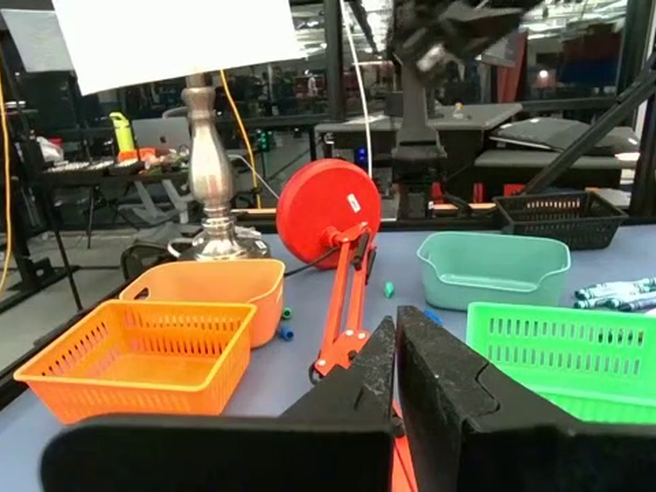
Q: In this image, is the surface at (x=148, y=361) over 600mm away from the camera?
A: no
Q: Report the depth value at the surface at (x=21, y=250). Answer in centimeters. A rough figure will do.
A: About 269cm from the camera.
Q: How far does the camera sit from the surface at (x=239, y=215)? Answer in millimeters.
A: Somewhere near 855mm.
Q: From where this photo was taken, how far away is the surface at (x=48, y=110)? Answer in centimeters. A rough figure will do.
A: Estimated at 296cm.
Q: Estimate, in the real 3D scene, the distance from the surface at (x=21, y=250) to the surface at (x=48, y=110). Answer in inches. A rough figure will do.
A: Best guess: 38in.
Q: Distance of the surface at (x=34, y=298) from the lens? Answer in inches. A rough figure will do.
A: Close to 107in.
